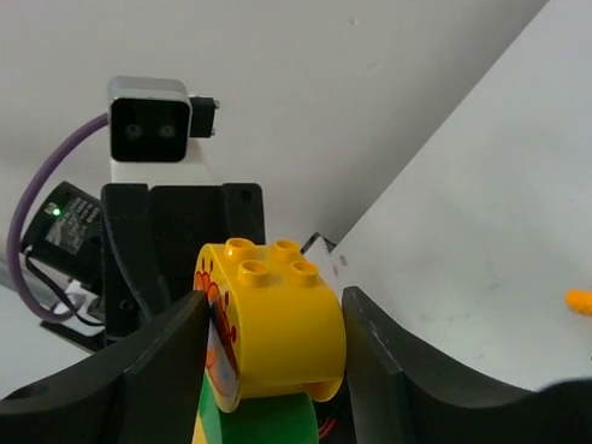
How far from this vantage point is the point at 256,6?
2.031 feet

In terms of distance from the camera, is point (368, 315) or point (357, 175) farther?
point (357, 175)

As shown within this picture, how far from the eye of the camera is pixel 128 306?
235 mm

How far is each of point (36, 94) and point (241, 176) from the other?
293 mm

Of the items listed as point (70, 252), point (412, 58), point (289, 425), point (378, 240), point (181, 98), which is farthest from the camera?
point (412, 58)

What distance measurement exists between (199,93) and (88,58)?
14.5 centimetres

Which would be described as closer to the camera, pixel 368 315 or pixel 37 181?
pixel 368 315

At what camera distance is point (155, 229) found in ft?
0.830

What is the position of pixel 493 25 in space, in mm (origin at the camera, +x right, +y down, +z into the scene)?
(276, -273, 668)

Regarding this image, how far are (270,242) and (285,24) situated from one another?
33.1cm

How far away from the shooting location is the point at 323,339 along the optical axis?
12.9 cm

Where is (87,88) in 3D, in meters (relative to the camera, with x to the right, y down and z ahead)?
(-0.276, -0.176, 0.627)

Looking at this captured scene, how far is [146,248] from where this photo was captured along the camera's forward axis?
0.225 metres

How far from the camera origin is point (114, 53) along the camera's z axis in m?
0.613

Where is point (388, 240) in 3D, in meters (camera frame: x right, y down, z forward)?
(0.115, 0.023, 0.598)

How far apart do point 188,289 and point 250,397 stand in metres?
0.119

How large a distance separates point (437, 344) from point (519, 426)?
16.42 inches

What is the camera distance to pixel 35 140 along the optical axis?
2.117 feet

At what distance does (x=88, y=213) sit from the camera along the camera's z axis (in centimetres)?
30.7

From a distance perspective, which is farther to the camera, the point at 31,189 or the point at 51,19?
the point at 51,19

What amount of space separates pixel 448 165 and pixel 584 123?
168mm

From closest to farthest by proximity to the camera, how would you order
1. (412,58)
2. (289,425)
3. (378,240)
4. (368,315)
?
(368,315)
(289,425)
(378,240)
(412,58)

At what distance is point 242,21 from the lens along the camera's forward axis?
2.047ft
